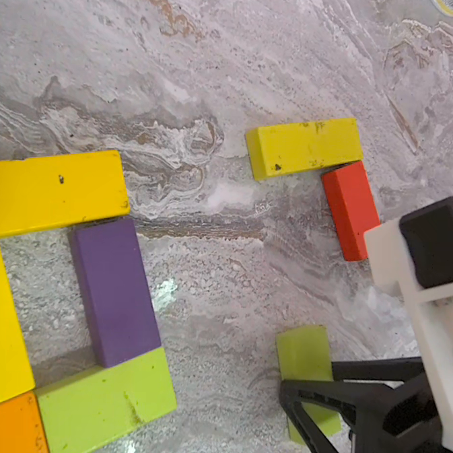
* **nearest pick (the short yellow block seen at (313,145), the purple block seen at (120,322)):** purple block
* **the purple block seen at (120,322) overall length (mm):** 60
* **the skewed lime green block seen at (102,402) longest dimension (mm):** 59
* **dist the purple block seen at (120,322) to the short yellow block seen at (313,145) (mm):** 162
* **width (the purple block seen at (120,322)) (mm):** 30
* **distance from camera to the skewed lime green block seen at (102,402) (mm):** 202
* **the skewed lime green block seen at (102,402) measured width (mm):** 32
